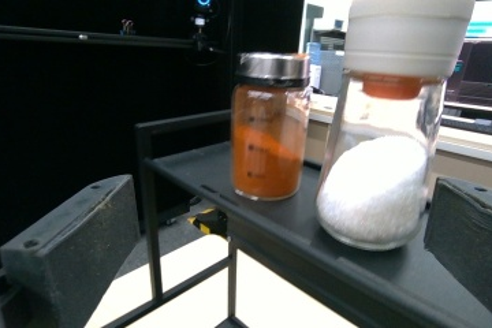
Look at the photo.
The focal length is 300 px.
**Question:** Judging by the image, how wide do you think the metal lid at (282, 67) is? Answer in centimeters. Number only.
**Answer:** 1.7

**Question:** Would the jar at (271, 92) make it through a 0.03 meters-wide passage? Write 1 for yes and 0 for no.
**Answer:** 0

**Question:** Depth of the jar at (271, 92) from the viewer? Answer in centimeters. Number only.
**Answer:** 20.0

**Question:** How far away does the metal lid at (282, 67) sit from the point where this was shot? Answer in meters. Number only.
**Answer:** 0.195

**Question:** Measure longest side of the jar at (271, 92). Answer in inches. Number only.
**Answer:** 4.1

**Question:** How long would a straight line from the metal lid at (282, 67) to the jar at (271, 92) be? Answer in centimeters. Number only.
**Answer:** 1.7

